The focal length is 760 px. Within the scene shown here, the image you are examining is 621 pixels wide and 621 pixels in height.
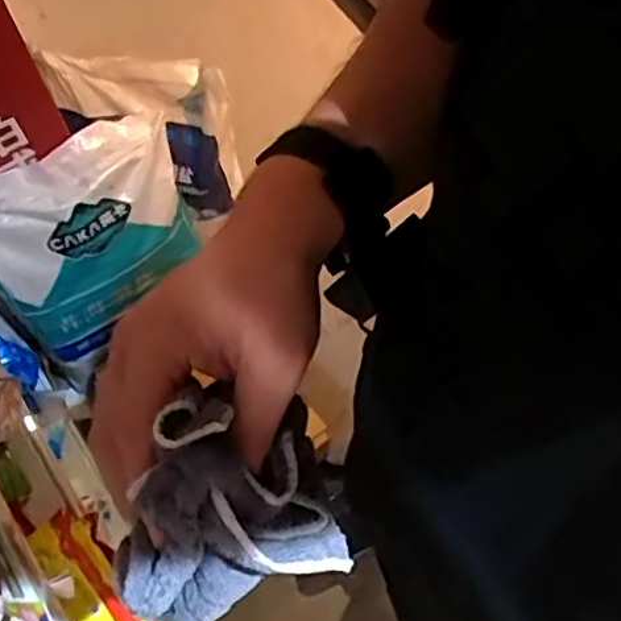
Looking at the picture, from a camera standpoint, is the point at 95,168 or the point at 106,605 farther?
the point at 95,168

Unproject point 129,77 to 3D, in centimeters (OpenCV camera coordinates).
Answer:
(-33.3, -43.0, 139.7)

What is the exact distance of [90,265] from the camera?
137.0 centimetres

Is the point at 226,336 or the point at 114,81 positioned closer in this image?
the point at 226,336

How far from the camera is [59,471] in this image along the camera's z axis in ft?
4.694

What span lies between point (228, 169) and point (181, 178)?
0.097 metres

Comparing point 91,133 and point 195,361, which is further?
point 91,133

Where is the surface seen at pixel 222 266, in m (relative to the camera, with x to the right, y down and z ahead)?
(-0.044, -0.022, 0.376)

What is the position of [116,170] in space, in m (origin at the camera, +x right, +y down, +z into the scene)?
(-0.334, -0.241, 1.303)

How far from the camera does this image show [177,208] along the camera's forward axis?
1459 mm

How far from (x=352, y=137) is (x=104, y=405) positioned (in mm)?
192

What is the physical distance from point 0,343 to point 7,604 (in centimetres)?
103.8

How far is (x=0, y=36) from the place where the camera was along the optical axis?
1.073 metres

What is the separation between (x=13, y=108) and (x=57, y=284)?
1.075 ft

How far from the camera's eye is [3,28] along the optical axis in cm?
107.2

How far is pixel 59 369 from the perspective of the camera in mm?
1688

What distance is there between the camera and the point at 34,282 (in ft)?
4.384

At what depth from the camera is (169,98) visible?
1.446 meters

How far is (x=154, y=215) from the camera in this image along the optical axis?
4.622 ft

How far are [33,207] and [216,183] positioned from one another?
384mm

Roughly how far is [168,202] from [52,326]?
1.071 feet

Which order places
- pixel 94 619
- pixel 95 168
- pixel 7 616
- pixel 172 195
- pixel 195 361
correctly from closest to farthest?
pixel 195 361
pixel 7 616
pixel 94 619
pixel 95 168
pixel 172 195

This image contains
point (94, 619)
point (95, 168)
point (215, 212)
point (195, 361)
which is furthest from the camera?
point (215, 212)
